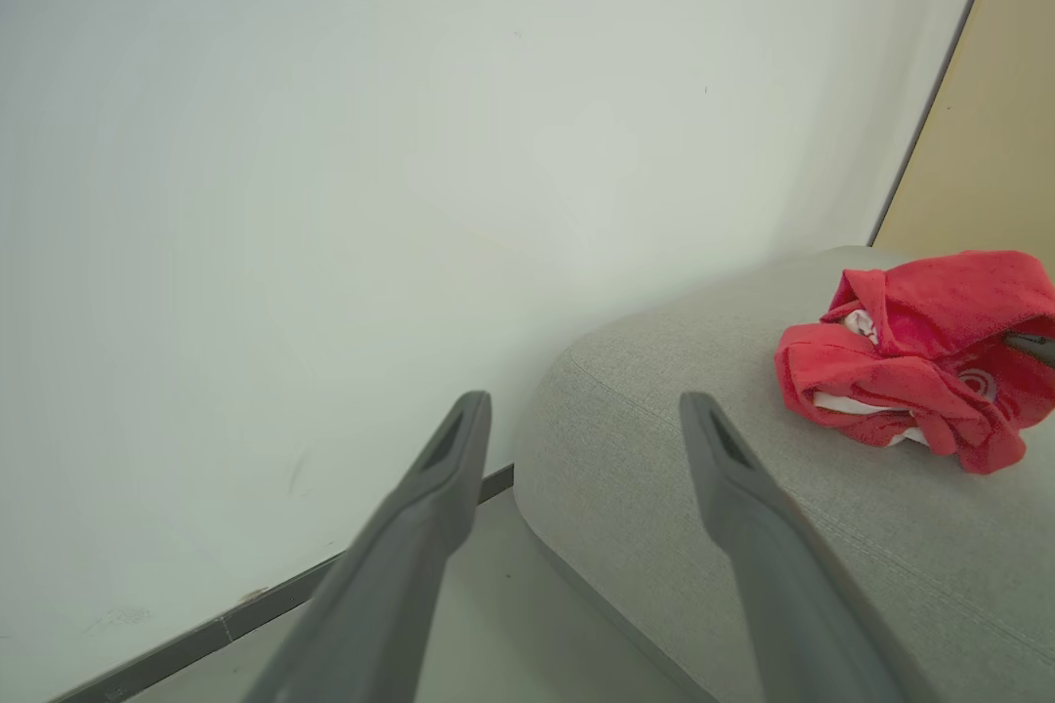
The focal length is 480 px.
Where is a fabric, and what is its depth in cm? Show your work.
Position in the image: (914, 354)
Opposite edges: (902, 437), (951, 256)
Span in the image = sqrt((951 - 902)^2 + (437 - 256)^2) = 188 px
Physical span ≈ 13.7 cm
Distance = focal length * physical span / span in the image = 480 * 13.7 / 188 = 35.0 cm
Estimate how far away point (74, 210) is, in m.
0.264
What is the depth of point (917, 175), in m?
1.520
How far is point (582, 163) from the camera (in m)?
0.549
